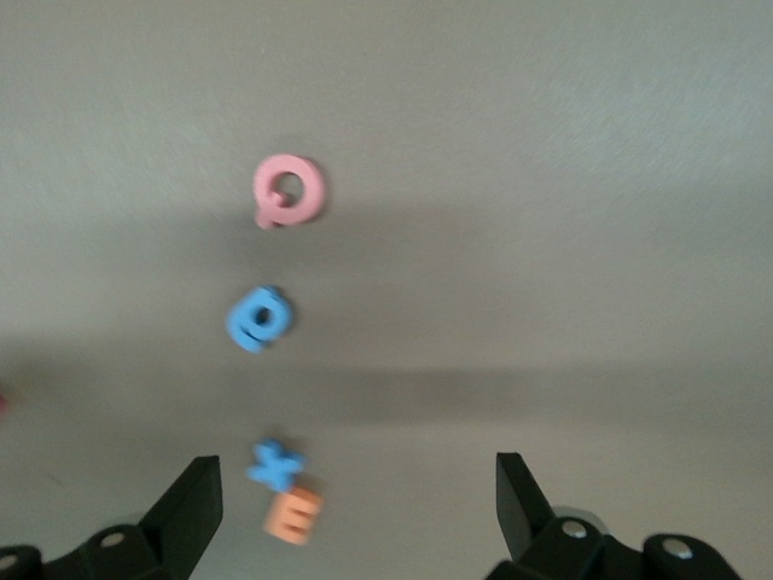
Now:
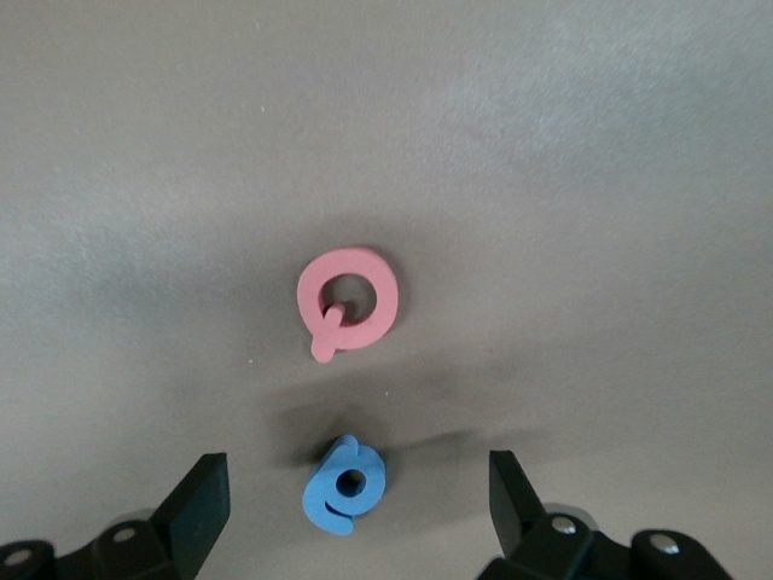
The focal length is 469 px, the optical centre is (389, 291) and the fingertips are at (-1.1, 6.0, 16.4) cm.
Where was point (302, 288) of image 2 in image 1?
[257, 172]
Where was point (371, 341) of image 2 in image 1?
[294, 221]
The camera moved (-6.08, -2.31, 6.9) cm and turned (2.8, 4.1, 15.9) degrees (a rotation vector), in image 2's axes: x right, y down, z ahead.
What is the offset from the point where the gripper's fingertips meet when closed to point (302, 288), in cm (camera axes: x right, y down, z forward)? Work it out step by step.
Same point in image 1: (257, 172)
Lens distortion: small
Corrected for the turn = (257, 172) rotated by (-2.8, -4.1, -15.9) degrees = (197, 239)
Disparity in x = 197 - 302 = -105 px
Pixels from centre = 197 - 389 = -192 px
Depth = (focal length × move right - pixels from centre × move ahead) / disparity = (469 × (-6.08) - (-192) × 6.9) / (-105) = (-2851.52 - (-1324.8)) / (-105) = -1526.72 / (-105) = 14.5 cm
Right of the camera = (x - centre x) × depth / focal length = (302 - 389) × 14.5 / 469 = -2.7 cm
Down from the camera = (y - centre y) × depth / focal length = (288 - 291) × 14.5 / 469 = -0.1 cm
From the fingertips = (right, down, depth) - fingertips = (-2.7, -0.1, 14.5) - (-1.1, 6.0, 16.4) = (-1.6, -6.1, -1.9) cm
Is that point where the fingertips would close? no
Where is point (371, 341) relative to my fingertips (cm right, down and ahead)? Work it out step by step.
Same point in image 1: (294, 221)
Lens distortion: small
Corrected for the turn = (294, 221) rotated by (-2.8, -4.1, -15.9) degrees = (247, 277)
Disparity in x = 247 - 371 = -124 px
Pixels from centre = 247 - 389 = -142 px
Depth = (focal length × move right - pixels from centre × move ahead) / disparity = (469 × (-6.08) - (-142) × 6.9) / (-124) = (-2851.52 - (-979.8)) / (-124) = -1871.72 / (-124) = 15.1 cm
Right of the camera = (x - centre x) × depth / focal length = (371 - 389) × 15.1 / 469 = -0.6 cm
Down from the camera = (y - centre y) × depth / focal length = (341 - 291) × 15.1 / 469 = 1.6 cm
From the fingertips = (right, down, depth) - fingertips = (-0.6, 1.6, 15.1) - (-1.1, 6.0, 16.4) = (0.5, -4.4, -1.3) cm
Is that point where the fingertips would close? no
